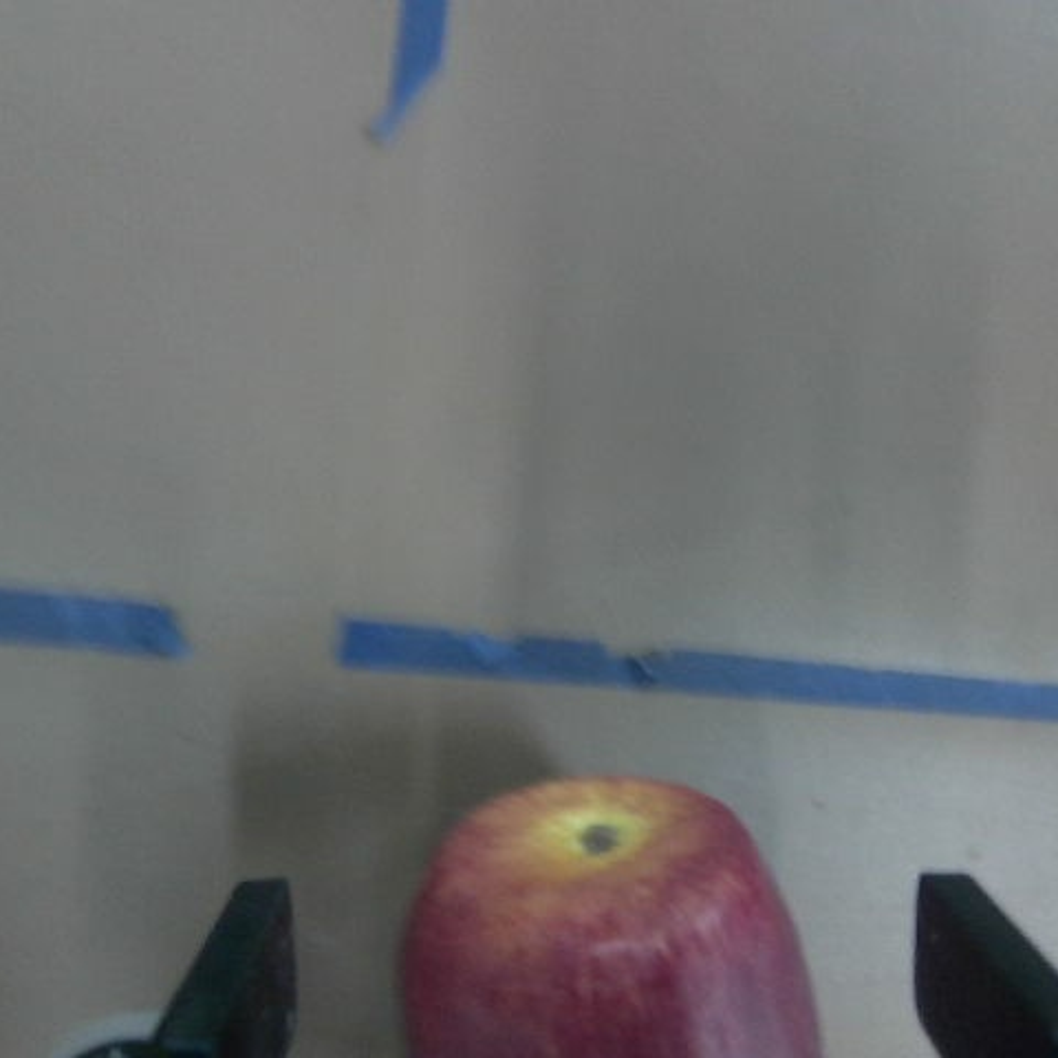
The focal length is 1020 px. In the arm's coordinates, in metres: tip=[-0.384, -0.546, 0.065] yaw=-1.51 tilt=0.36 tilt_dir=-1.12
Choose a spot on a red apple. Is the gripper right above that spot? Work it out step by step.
Red apple: at (596, 915)
Where the gripper would land: (470, 798)
Error right in the picture ≈ 0.010 m
Error up in the picture ≈ -0.013 m
Picture right, in the arm's axes = (cos(yaw), sin(yaw)) = (cos(-1.51), sin(-1.51)) = (0.061, -0.998)
Picture up, in the arm's axes = (-sin(yaw), cos(yaw)) = (0.998, 0.061)
Move = error right × picture right + error up × picture up = 0.010 × (0.061, -0.998) + (-0.013) × (0.998, 0.061) = (-0.012, -0.011) m
New position = tip + move = (-0.384, -0.546) + (-0.012, -0.011) = (-0.396, -0.557) m
Distance to move = √((-0.012)² + (-0.011)²) = 0.016 m
Lined up (within 0.02 m)? 0.016 < 0.02, so yes
